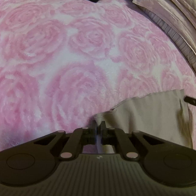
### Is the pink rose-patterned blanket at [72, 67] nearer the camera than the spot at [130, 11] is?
yes

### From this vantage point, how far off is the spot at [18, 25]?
It's roughly 15.1 cm from the lens.

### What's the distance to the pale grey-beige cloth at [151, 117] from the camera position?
Estimated at 19.8 cm.

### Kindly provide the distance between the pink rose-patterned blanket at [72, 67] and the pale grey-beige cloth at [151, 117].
Estimated: 17.0 cm.

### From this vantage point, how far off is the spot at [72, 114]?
About 15.4 cm from the camera.

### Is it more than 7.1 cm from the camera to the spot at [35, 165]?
no

